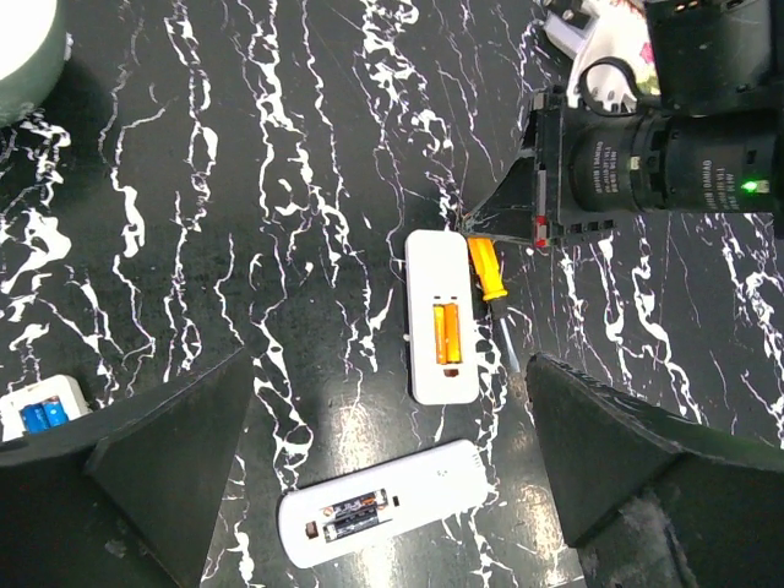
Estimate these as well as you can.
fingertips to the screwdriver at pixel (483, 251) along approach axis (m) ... 0.19
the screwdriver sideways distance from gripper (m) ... 0.07 to the right
